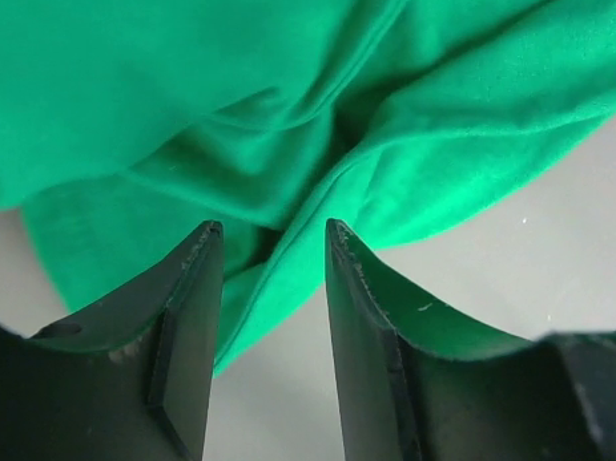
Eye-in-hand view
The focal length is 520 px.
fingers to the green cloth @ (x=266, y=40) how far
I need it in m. approx. 0.072 m
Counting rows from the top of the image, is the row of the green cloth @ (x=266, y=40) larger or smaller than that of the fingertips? smaller
